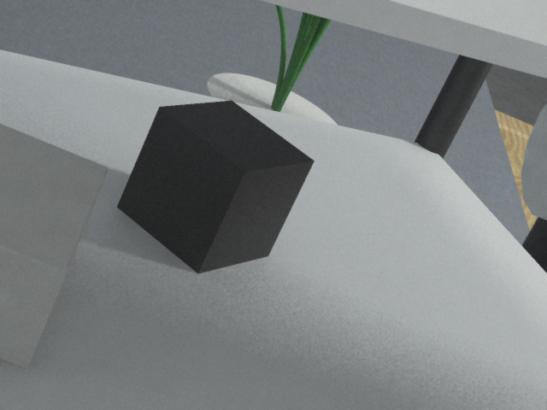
**Can you tell if pixel x=367, y=107 is closer to the camera than pixel x=149, y=289? Answer yes or no.**
no

**If I'm looking through this camera, how far away is pixel x=177, y=196? Give it in cm.**
In camera coordinates, pixel x=177, y=196 has a depth of 53 cm.

**I need the depth offset of pixel x=318, y=395 relative to pixel x=364, y=14, please. Give it in cm.**
Along the optical axis, pixel x=318, y=395 is offset behind pixel x=364, y=14 by 16 cm.

**What's the distance from my viewpoint to the block @ x=214, y=184? Give it in cm.**
The block @ x=214, y=184 sits 52 cm from the camera.

**What's the camera depth reading for pixel x=485, y=231? Give it in cm.**
From the lens, pixel x=485, y=231 is about 69 cm away.

